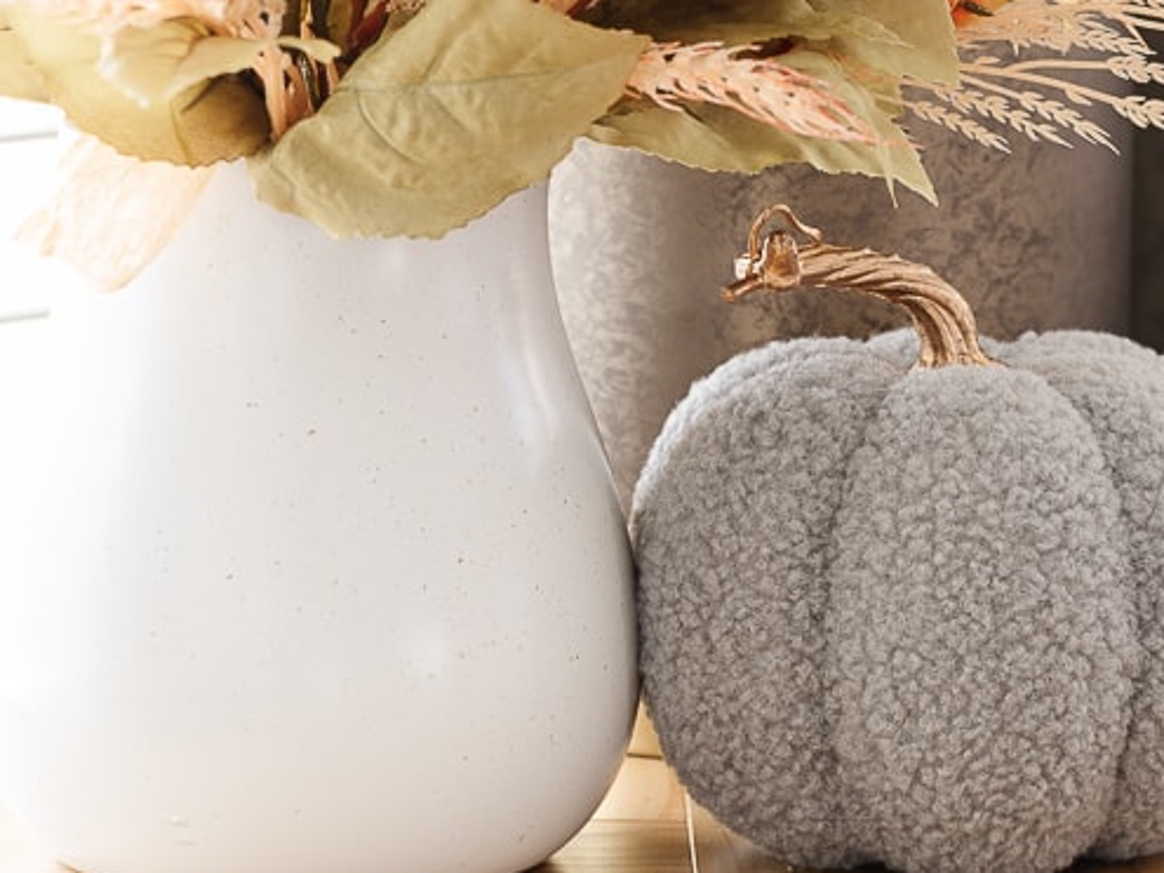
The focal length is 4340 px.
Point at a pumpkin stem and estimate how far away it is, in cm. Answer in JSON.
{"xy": [859, 271], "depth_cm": 115.2}
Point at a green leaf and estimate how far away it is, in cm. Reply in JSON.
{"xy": [447, 118], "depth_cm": 102.3}
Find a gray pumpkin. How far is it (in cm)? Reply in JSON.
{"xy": [962, 594], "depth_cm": 108.9}
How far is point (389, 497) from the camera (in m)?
1.076
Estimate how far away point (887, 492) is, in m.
1.101
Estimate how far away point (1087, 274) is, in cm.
134.3
